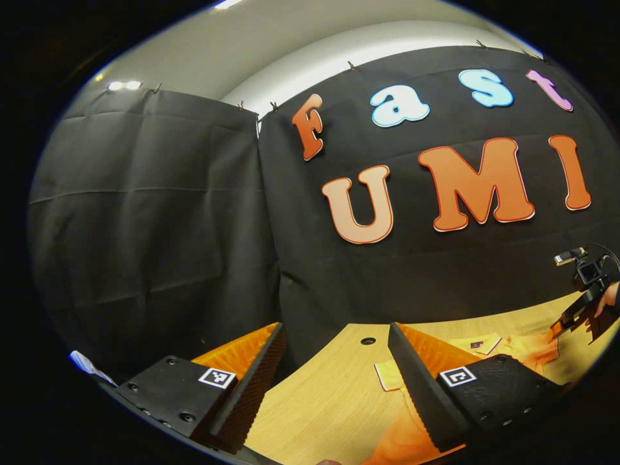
- what depth is the surface at (474,133) at
(a) 47.9 centimetres
(b) 103.9 centimetres
(c) 225.5 centimetres
(d) 489.5 centimetres
- a
- how far away is the surface at (212,137) from the surface at (409,271)
(a) 124.2 centimetres
(b) 379.0 centimetres
(c) 217.0 centimetres
- a
- What's the range from the camera to the surface at (236,246)?
(a) 44.6 centimetres
(b) 62.7 centimetres
(c) 88.2 centimetres
- c
